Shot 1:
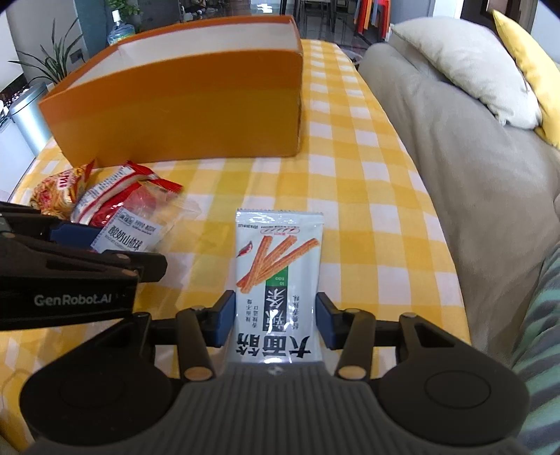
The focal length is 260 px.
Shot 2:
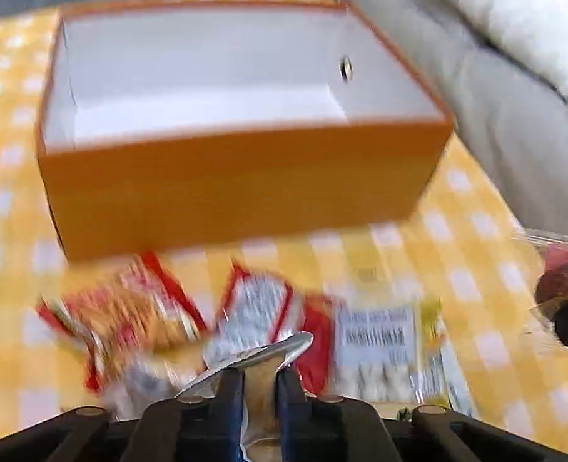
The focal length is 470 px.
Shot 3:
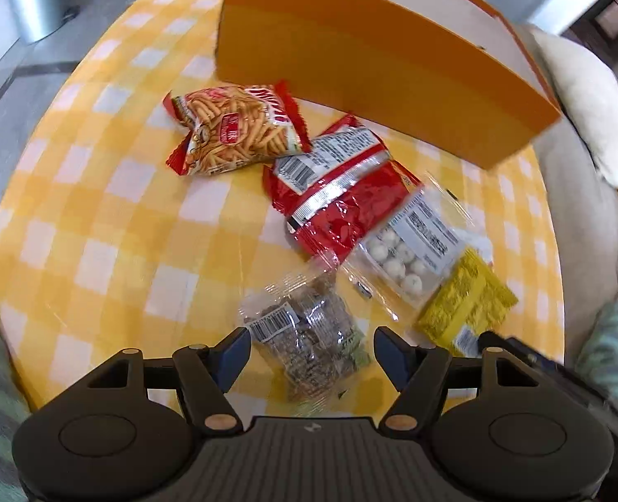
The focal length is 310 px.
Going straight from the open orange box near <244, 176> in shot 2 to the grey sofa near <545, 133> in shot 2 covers 51.6 cm.
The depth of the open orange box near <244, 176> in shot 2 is 30.7 cm.
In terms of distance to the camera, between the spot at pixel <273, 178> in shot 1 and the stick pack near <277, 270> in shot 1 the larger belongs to the spot at pixel <273, 178> in shot 1.
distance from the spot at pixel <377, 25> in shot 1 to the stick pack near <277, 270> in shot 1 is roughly 286.3 cm
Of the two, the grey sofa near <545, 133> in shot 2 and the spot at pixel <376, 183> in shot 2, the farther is the grey sofa near <545, 133> in shot 2.
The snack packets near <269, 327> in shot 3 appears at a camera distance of 17.3 cm.
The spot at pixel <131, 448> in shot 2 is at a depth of 7.4 cm.
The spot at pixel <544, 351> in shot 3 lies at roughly 24.2 cm from the camera.
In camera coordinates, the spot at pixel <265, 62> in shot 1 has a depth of 17.6 cm.
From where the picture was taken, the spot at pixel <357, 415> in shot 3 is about 18.1 cm away.
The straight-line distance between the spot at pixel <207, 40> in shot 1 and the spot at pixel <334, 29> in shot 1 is 272.9 cm.
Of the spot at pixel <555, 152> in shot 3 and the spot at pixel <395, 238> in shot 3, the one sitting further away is the spot at pixel <555, 152> in shot 3.
